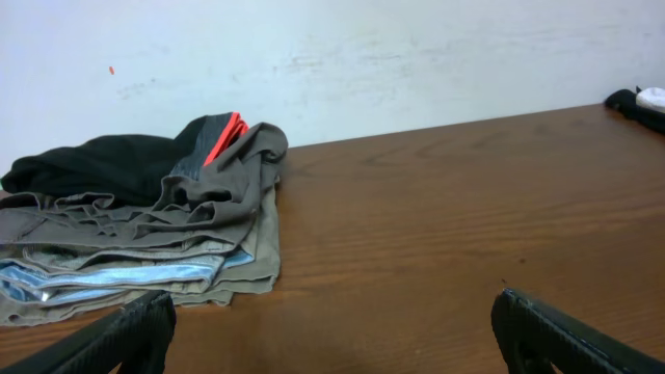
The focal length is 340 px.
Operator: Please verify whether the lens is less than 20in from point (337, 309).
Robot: yes
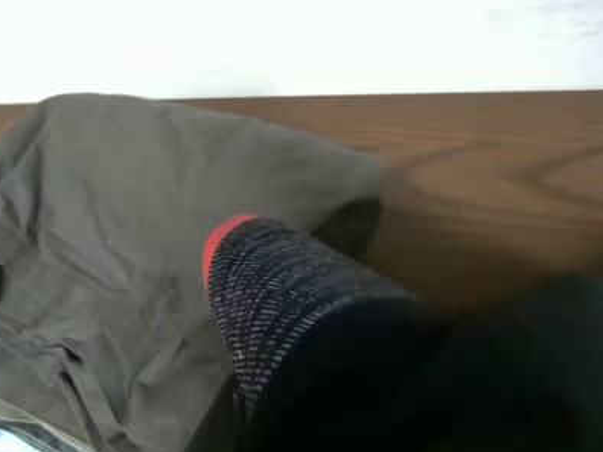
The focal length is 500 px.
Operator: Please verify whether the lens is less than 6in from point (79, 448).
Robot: no
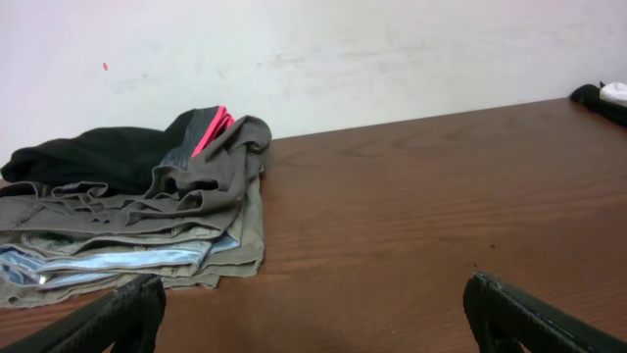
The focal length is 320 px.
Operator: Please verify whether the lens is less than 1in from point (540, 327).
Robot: no
